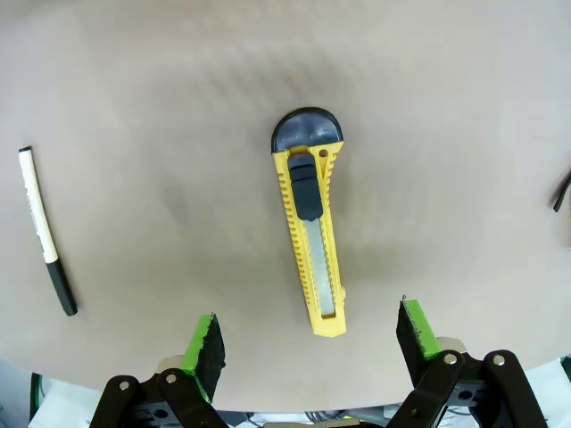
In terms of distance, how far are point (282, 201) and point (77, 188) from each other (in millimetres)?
140

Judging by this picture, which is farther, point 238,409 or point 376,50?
point 238,409

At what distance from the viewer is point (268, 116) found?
0.546 feet

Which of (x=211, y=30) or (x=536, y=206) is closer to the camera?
(x=211, y=30)

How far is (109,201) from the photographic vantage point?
7.40 inches

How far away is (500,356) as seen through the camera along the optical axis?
97 millimetres

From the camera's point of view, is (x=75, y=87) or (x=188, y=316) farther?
(x=188, y=316)

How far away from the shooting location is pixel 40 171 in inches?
7.06

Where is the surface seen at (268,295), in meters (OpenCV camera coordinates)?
(-0.015, 0.044, 0.212)

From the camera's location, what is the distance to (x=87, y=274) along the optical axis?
0.211 metres

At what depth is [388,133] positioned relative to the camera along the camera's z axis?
0.168m

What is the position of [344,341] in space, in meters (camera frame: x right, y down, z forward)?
(0.040, 0.084, 0.228)

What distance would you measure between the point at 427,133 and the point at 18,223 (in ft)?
1.004

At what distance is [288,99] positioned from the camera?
0.162m

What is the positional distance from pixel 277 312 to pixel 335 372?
0.077m

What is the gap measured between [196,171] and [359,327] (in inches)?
6.05

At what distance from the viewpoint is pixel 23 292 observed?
0.225 m

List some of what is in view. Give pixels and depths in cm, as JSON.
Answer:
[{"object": "black cap", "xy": [62, 287], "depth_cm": 20.8}, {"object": "yellow box-cutter knife", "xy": [310, 236], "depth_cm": 18.5}]
